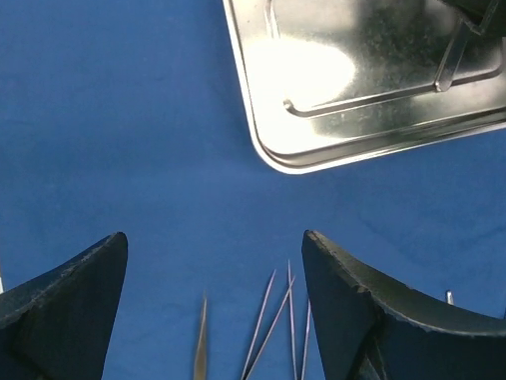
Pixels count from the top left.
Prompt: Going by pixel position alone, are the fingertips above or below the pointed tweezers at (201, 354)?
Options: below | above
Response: above

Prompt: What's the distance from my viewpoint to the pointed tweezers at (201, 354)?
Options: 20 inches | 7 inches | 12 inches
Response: 12 inches

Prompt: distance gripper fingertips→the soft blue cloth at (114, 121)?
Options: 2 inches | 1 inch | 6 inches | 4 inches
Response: 6 inches

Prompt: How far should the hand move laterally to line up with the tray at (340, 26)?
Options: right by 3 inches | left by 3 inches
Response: right by 3 inches

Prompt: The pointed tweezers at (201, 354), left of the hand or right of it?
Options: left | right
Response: left

